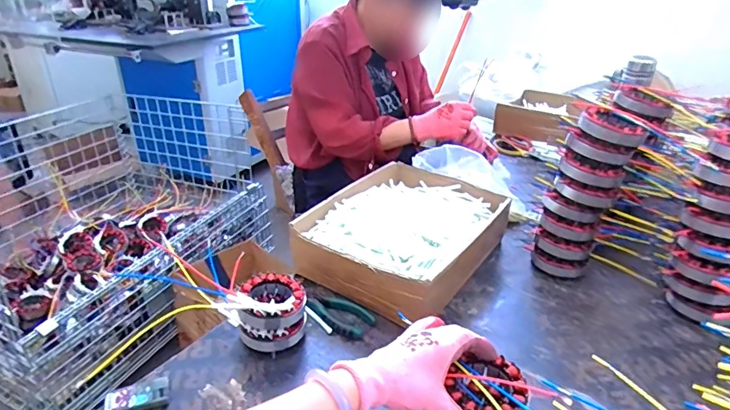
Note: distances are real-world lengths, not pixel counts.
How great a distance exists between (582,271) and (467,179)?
0.813 feet

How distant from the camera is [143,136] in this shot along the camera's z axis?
1556 millimetres

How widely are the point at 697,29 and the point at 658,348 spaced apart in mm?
1702

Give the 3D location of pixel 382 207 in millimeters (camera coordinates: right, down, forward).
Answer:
(29, 3, 785)

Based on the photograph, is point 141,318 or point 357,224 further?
point 141,318

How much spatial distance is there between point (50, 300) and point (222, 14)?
47.89 inches

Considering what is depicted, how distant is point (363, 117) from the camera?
109.6 cm

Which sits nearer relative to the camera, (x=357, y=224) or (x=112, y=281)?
(x=357, y=224)

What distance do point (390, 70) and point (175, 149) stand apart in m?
0.81

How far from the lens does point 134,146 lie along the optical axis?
1.70 metres

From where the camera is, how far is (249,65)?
2089 millimetres

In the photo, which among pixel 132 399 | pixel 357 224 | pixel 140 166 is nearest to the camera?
pixel 132 399

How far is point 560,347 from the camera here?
0.62 metres

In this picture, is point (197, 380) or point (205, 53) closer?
point (197, 380)

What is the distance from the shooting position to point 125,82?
1807mm

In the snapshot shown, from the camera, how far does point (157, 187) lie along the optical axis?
5.653 feet

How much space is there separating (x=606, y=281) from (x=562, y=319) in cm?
13.7

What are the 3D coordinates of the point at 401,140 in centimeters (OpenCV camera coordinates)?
(8.4, -15.0, 107.6)

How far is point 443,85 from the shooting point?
80.15 inches

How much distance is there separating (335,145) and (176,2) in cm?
113.2

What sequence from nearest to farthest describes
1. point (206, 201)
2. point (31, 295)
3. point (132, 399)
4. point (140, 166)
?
point (132, 399) → point (31, 295) → point (206, 201) → point (140, 166)

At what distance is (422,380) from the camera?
1.440 ft

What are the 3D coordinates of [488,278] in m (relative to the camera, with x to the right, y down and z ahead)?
(0.196, 0.116, 0.750)
